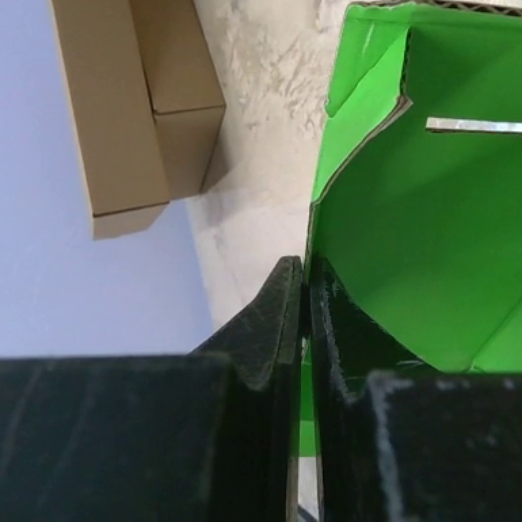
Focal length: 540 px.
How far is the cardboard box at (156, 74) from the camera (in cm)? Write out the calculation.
Real size ~ 12.3 cm
Endpoints: (68, 91), (212, 64)
Size in pixels = sqrt((212 - 68)**2 + (91 - 64)**2) = 147 px
Depth = focal length * real size / size in pixels = 540 * 12.3 / 147 = 45.2 cm
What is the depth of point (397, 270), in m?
0.16
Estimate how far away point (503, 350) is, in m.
0.18
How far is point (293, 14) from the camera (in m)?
0.31
